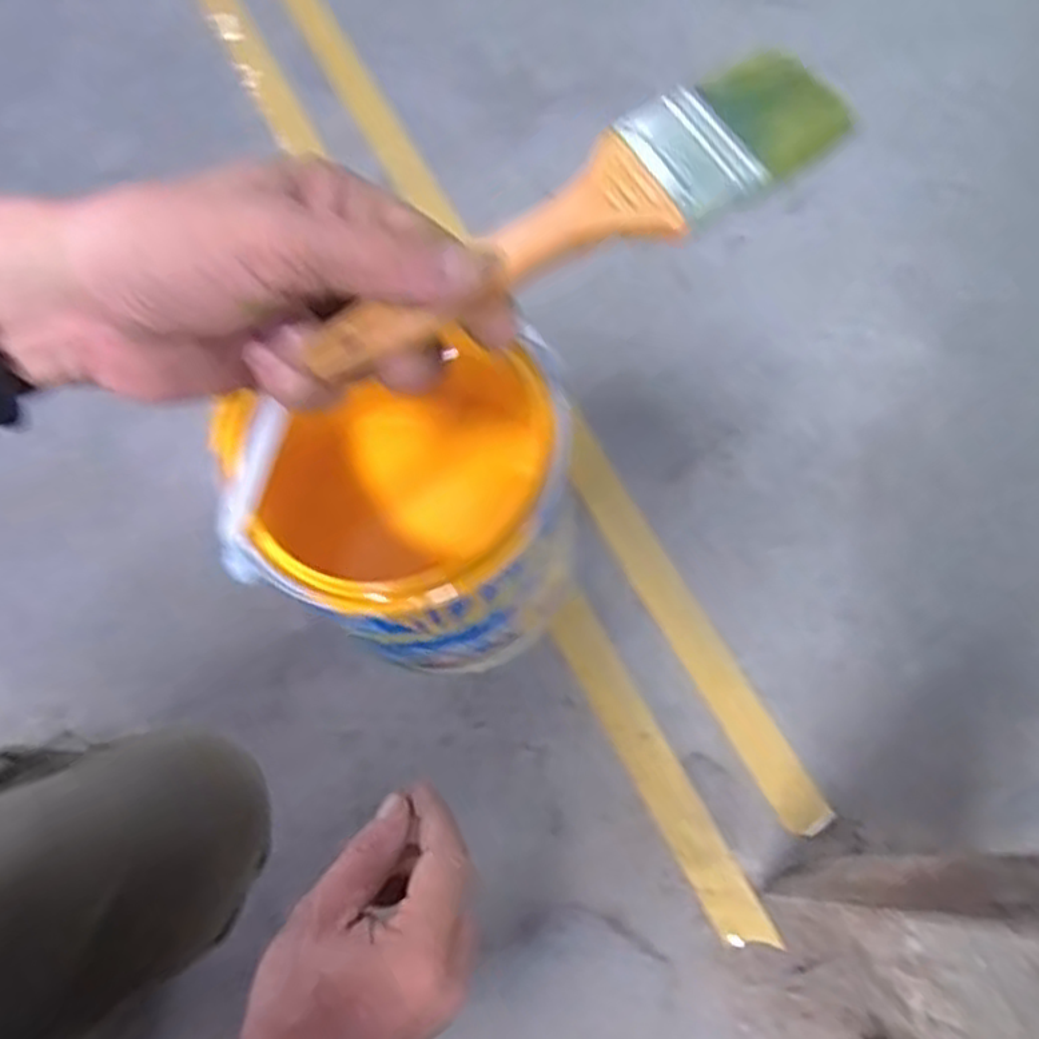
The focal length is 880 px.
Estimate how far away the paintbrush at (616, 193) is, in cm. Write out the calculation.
Opposite edges: (315, 375), (819, 80)
Real size across the view ≈ 18.2 cm
Size in the image = √((819 - 315)² + (375 - 80)²) = 584 px
Distance = focal length · real size / size in the image = 880 · 18.2 / 584 = 27.4 cm
